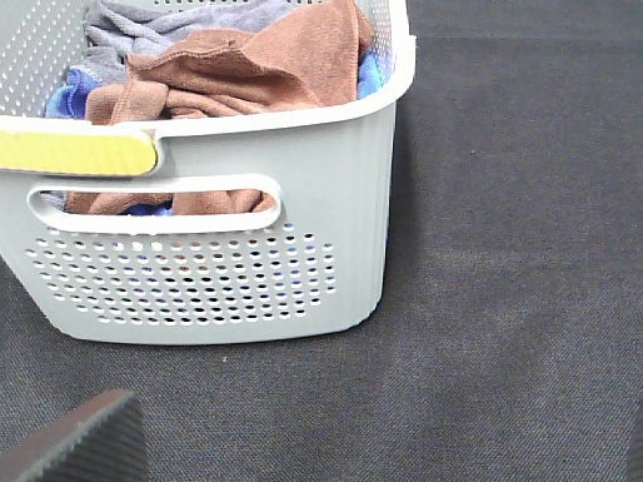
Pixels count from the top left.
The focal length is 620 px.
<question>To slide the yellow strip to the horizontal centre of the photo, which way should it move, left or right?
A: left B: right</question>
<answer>B</answer>
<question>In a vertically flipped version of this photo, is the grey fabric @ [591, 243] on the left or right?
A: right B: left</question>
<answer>A</answer>
